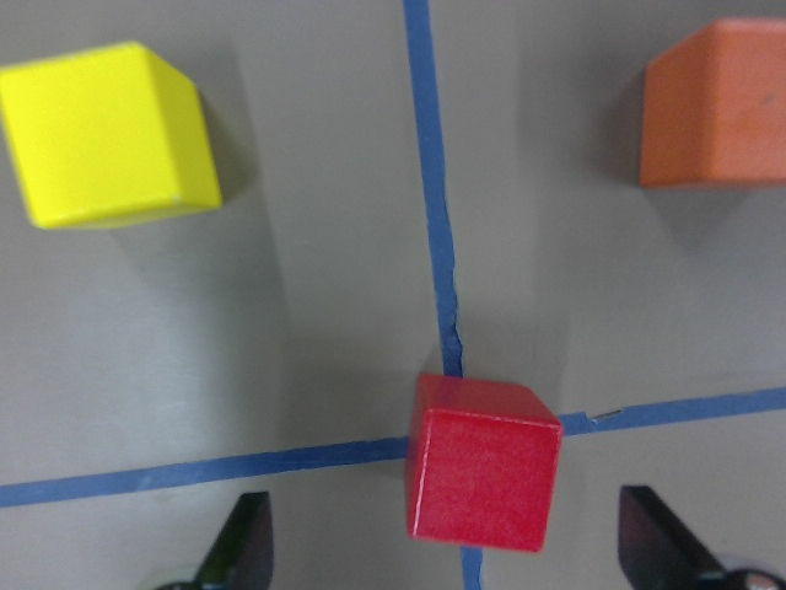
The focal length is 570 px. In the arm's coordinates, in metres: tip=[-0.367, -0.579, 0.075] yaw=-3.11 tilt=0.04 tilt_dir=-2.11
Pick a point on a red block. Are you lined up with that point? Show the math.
Red block: pixel (484, 436)
Where the gripper would land: (430, 455)
Offset right in the picture ≈ 0.019 m
Offset up in the picture ≈ 0.005 m
Picture right, in the arm's axes = (cos(yaw), sin(yaw)) = (cos(-3.11), sin(-3.11)) = (-1.000, -0.032)
Picture up, in the arm's axes = (-sin(yaw), cos(yaw)) = (0.032, -1.000)
Move = offset right * picture right + offset up * picture up = 0.019 * (-1.000, -0.032) + 0.005 * (0.032, -1.000) = (-0.019, -0.006) m
Goal = tip + move = (-0.367, -0.579) + (-0.019, -0.006) = (-0.386, -0.585) m
Distance to move = sqrt((-0.019)^2 + (-0.006)^2) = 0.01992 m
Lined up (within 0.02 m)? 0.01992 < 0.02, so yes
